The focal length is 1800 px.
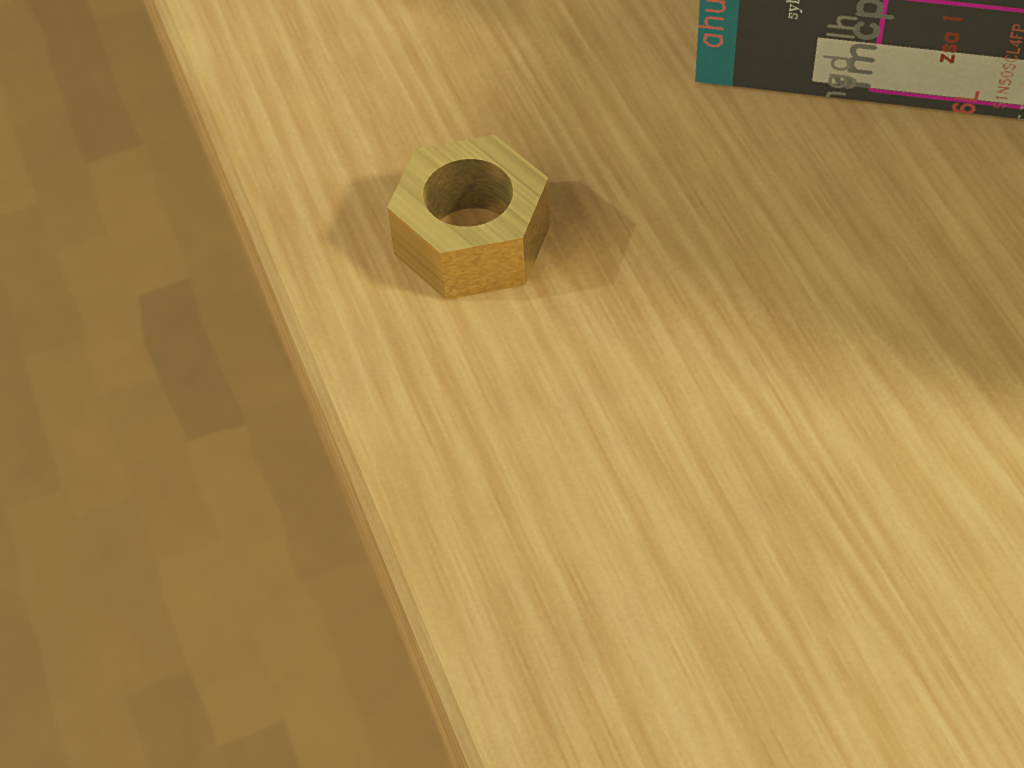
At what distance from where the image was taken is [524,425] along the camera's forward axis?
31.0 cm

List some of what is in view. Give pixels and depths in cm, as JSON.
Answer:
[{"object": "nut", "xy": [468, 187], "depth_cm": 33.5}]

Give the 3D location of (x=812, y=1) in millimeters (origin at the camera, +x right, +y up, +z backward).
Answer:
(56, 71, -333)

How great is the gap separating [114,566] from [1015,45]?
88.5 centimetres

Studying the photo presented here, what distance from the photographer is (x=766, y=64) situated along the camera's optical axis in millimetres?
348

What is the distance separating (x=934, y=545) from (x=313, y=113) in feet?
0.487

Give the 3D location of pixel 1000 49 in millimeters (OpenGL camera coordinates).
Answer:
(91, 62, -333)

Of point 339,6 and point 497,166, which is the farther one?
point 339,6

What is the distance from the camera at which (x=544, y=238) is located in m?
0.334

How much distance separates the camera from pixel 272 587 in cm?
111.5

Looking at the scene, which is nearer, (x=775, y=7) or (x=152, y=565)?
(x=775, y=7)

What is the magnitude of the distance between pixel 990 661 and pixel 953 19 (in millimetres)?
121

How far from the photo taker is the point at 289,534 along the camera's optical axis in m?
1.137

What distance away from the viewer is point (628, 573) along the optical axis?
0.292m

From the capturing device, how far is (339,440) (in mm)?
312

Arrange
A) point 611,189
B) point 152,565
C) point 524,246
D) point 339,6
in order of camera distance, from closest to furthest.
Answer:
point 524,246, point 611,189, point 339,6, point 152,565

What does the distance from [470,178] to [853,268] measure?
0.237ft

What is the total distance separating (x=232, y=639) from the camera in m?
1.095
